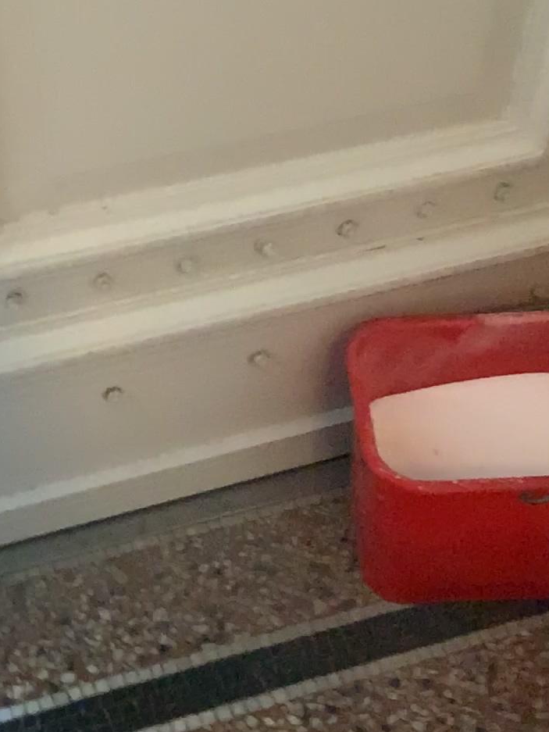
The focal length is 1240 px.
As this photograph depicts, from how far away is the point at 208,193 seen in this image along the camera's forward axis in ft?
3.98

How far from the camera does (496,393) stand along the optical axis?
145 cm

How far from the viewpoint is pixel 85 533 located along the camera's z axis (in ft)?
4.86

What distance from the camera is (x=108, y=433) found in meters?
1.42

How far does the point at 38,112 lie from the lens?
1.08 metres

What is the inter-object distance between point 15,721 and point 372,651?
0.40 m

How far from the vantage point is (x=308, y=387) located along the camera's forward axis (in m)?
1.49

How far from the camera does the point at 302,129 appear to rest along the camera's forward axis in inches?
47.9

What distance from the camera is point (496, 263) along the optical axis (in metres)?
1.44

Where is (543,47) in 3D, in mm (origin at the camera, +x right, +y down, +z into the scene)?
(258, -307, 1224)

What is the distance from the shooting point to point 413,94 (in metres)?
1.23

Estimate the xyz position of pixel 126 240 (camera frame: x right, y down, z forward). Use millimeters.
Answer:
(-143, -122, 1202)

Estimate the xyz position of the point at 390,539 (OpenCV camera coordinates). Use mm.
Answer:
(125, 188, 1359)
